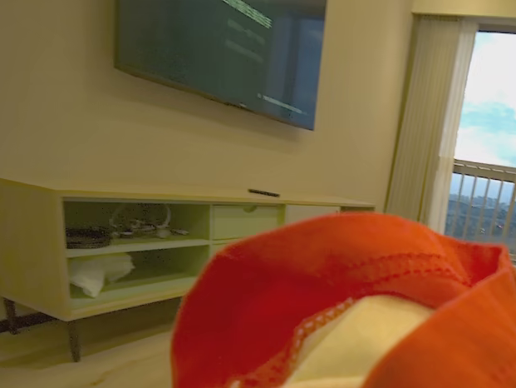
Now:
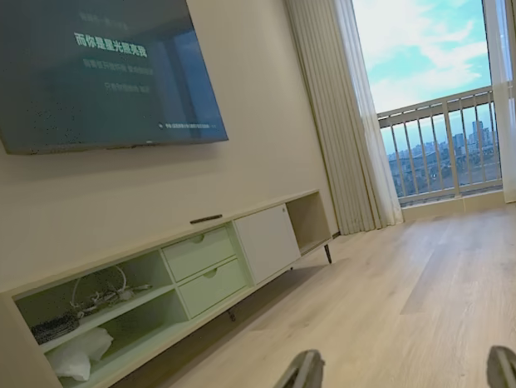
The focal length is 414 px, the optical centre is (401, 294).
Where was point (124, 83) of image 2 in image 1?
[242, 48]
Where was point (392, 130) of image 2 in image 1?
[463, 177]
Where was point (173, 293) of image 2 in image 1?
[206, 248]
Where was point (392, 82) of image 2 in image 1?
[479, 132]
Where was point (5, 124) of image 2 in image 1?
[126, 44]
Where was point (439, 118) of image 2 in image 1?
[509, 184]
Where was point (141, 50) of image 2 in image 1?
[267, 22]
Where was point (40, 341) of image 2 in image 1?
[68, 245]
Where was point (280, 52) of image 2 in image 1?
[389, 70]
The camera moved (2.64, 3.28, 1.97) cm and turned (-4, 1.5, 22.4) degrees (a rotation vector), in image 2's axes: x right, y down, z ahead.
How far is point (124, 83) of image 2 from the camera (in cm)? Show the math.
In image 1: (242, 48)
Lens distortion: too large to triangulate
Estimated depth ≈ 165.6 cm
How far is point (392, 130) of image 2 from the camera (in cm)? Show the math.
In image 1: (463, 177)
Lens distortion: small
With the camera's turn undone = (463, 177) rotated by (4, -1.5, -22.4) degrees = (398, 133)
Parallax in x = 398 - 392 = 6 px, too small to triangulate
Estimated depth ≈ 374.0 cm
